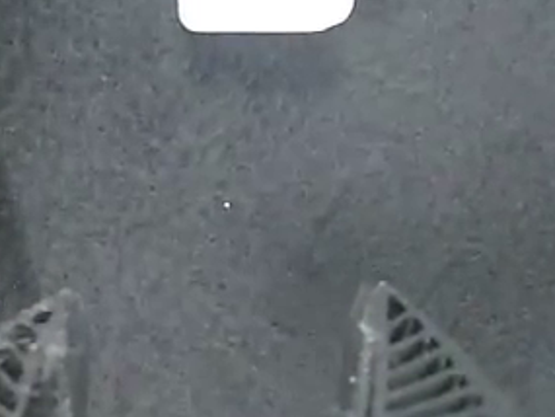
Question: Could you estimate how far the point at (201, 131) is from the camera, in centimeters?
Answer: 17.8 cm

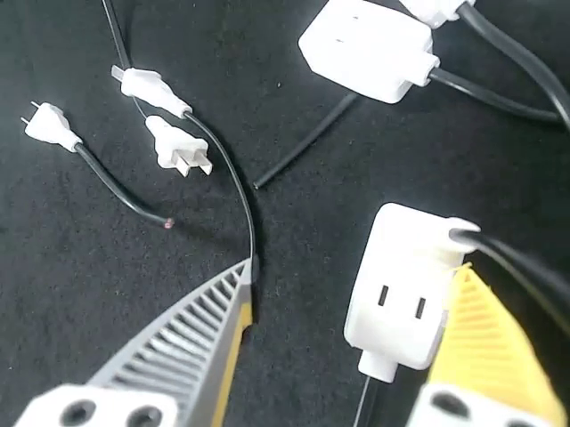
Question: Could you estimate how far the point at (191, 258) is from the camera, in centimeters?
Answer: 19.0 cm

